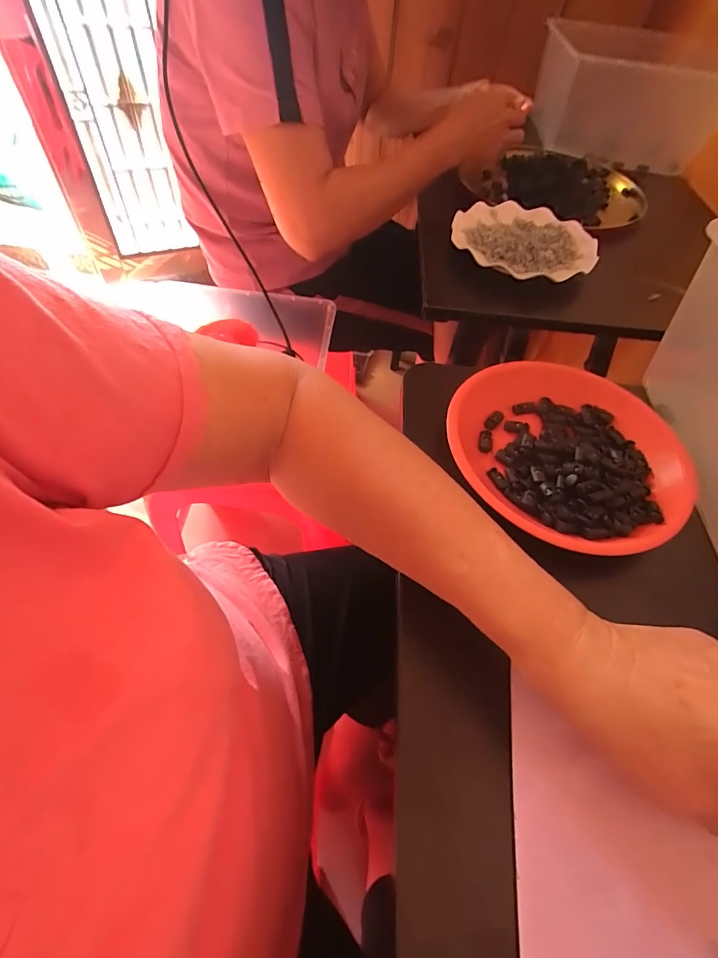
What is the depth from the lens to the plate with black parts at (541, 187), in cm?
68.2
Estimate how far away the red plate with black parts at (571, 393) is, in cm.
36.3
